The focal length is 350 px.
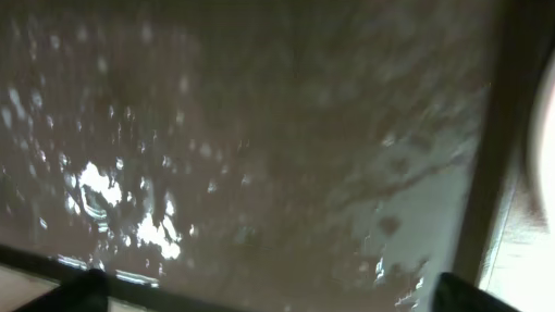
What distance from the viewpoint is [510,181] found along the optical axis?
16.4 cm

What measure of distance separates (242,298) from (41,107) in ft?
0.64

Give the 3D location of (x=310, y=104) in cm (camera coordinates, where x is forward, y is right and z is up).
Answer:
(18.3, 1.7, 2.6)

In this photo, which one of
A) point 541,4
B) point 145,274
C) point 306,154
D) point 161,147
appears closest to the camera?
point 541,4

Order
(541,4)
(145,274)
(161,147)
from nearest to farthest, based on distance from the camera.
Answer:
(541,4), (161,147), (145,274)

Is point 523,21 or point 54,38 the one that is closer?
point 523,21

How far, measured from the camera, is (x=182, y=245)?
9.38 inches

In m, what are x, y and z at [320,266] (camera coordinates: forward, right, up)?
(0.209, 0.025, -0.066)

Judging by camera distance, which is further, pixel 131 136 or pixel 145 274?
pixel 145 274

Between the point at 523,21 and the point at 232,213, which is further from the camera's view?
the point at 232,213

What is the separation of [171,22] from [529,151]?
0.19 meters

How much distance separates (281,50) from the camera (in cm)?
18.0

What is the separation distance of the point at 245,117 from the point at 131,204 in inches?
4.36

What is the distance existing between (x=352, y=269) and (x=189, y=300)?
122 mm

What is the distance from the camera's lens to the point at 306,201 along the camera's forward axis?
200 mm

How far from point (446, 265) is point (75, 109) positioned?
0.25 meters

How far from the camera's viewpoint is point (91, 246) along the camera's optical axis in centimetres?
26.9

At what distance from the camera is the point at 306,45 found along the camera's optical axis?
0.18 meters

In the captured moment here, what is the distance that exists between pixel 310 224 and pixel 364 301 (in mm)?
56

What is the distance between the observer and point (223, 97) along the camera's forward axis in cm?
19.7

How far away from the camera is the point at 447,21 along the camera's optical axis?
154 millimetres

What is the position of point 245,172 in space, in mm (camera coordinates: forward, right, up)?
(207, -19, -10)

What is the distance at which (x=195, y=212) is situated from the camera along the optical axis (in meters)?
0.23
